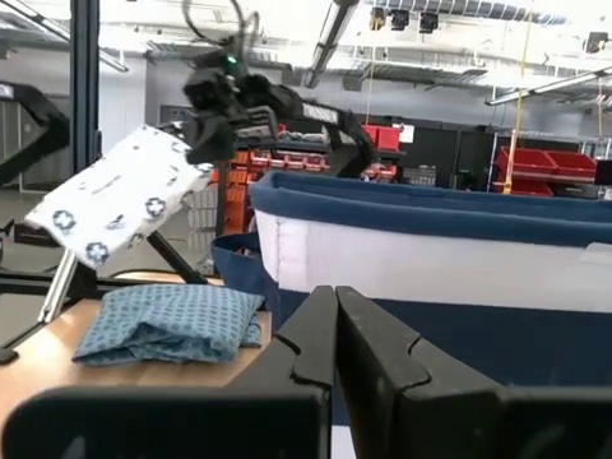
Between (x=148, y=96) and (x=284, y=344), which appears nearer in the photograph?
(x=284, y=344)

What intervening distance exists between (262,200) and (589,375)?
0.553 ft

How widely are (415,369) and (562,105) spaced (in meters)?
5.747

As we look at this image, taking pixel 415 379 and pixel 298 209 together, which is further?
pixel 298 209

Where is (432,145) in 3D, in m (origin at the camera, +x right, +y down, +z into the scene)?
(1.359, -0.898, 4.494)

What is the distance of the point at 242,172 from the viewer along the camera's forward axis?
97.10 inches

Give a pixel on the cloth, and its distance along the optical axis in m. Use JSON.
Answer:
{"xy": [168, 320], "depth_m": 0.508}

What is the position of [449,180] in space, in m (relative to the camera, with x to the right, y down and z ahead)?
(1.539, -0.527, 4.501)

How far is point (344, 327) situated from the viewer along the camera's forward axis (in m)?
0.086

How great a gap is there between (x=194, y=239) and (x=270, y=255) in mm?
2645

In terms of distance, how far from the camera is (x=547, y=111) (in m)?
4.804

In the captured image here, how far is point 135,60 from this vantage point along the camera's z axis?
4.735 meters

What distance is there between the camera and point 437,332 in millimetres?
176

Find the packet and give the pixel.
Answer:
(117, 191)

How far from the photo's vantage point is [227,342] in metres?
0.506

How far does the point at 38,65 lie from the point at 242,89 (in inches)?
200.23

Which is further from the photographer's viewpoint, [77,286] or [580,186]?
[580,186]

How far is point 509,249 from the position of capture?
16.5 centimetres

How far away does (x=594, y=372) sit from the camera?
0.628 ft
